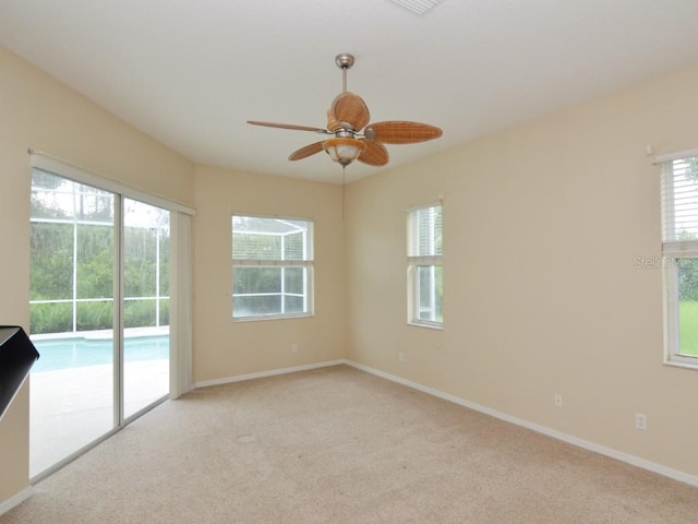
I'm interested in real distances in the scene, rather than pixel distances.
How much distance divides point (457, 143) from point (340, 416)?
3001 mm

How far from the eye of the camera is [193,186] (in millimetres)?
4777

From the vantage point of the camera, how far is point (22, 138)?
2439 millimetres

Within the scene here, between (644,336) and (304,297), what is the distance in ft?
13.2

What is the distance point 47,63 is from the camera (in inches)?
98.4

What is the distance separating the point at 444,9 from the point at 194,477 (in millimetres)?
3223

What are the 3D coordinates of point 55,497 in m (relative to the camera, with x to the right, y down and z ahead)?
(-1.82, 1.46, 2.43)

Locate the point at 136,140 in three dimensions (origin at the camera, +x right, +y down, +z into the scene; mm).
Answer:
(-1971, -1130, 3637)

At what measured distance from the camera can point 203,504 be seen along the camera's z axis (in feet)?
7.73

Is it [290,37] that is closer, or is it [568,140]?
[290,37]

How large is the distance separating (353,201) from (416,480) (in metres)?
3.96

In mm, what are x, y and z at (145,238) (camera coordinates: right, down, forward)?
(-2051, -236, 3945)

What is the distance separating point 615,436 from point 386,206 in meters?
3.37

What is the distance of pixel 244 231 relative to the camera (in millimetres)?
5188

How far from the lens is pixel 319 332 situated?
18.7 ft

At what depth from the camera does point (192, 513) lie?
7.45ft

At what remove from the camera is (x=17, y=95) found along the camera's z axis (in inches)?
94.7

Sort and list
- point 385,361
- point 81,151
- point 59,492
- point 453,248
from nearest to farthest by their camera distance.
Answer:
1. point 59,492
2. point 81,151
3. point 453,248
4. point 385,361

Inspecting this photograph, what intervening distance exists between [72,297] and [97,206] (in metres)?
0.76

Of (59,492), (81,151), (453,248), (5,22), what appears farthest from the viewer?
(453,248)

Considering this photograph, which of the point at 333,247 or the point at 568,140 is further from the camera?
the point at 333,247

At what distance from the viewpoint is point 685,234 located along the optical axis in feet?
8.57
